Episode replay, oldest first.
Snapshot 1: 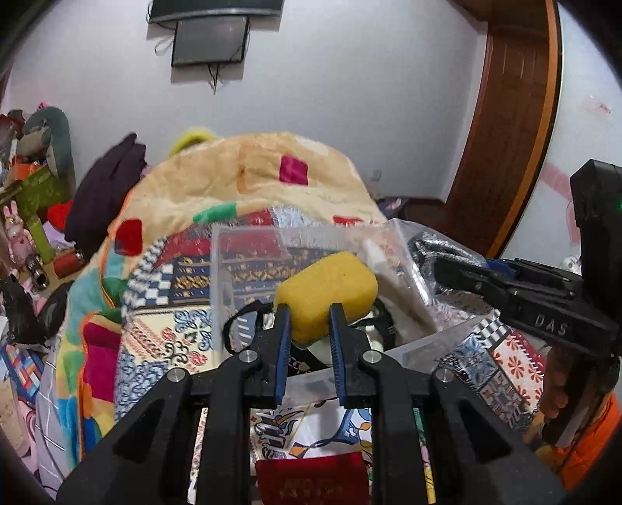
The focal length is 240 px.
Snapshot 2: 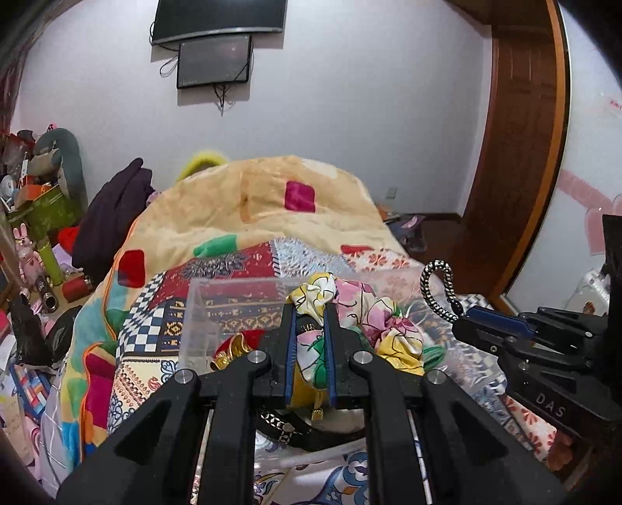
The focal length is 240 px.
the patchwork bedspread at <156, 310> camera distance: 0.249 m.
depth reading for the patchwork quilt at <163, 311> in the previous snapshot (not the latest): 0.210 m.
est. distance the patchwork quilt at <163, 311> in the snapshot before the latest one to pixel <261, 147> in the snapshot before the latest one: 0.539 m.
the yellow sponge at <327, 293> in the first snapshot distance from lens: 0.123 m.
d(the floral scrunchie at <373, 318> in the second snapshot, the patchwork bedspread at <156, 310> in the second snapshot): 0.264 m.
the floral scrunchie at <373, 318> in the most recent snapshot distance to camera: 0.128 m.
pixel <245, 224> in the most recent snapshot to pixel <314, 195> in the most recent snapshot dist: 0.209 m.
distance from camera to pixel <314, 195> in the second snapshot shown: 0.645 m.
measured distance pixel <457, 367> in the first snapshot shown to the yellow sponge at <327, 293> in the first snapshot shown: 0.211 m.
